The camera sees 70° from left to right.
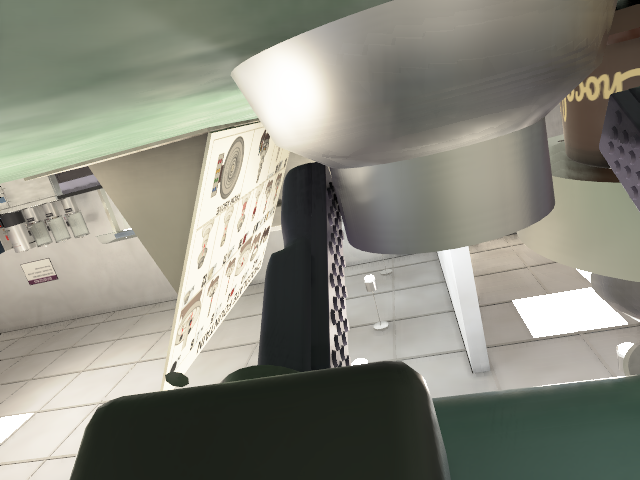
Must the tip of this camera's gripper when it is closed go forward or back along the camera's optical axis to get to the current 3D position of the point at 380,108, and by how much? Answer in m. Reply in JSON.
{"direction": "back", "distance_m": 0.047}

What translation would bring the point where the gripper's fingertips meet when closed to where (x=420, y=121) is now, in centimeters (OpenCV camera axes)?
(1.2, -0.4, -4.6)

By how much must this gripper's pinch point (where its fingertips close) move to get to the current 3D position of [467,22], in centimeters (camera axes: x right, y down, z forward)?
(1.6, -1.5, -5.5)

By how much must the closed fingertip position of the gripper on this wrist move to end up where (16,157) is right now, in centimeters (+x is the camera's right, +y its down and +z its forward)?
(-11.0, -1.4, 4.2)

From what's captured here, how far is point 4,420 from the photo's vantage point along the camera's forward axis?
12.115 feet

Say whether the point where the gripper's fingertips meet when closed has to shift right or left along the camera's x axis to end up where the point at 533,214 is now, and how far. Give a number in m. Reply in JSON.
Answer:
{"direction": "right", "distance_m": 0.037}

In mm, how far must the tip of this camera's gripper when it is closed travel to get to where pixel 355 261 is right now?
4999

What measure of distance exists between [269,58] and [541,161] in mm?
55

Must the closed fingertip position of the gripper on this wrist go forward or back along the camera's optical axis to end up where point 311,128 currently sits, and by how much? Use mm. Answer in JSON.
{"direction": "back", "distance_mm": 38}

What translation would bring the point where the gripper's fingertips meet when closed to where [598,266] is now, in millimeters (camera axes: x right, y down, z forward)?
(126, 27, 97)

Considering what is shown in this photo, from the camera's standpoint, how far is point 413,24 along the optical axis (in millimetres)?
63

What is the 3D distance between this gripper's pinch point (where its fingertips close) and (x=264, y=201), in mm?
612

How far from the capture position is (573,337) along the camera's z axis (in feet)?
9.304

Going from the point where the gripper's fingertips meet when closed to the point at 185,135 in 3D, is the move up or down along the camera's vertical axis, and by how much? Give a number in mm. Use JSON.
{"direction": "up", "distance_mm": 76}

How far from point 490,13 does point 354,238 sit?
0.170ft

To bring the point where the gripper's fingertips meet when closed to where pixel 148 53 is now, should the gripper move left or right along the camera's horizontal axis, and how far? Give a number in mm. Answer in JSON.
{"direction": "left", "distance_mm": 24}

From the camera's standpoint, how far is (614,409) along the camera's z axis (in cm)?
4.9

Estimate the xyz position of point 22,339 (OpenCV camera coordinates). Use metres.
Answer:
(-3.647, 1.220, 5.626)

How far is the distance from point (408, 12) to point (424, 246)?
0.138 ft

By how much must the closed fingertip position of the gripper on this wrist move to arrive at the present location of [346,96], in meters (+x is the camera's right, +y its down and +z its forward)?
(0.000, -0.007, -0.046)
